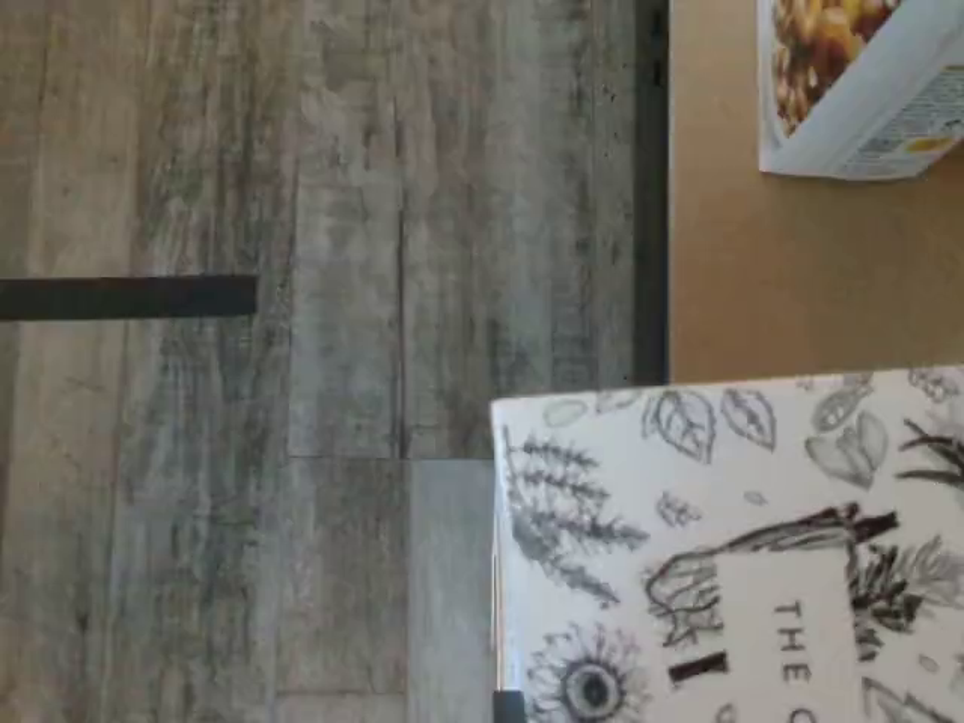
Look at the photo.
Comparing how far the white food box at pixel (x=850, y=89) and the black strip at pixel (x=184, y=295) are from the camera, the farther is the black strip.
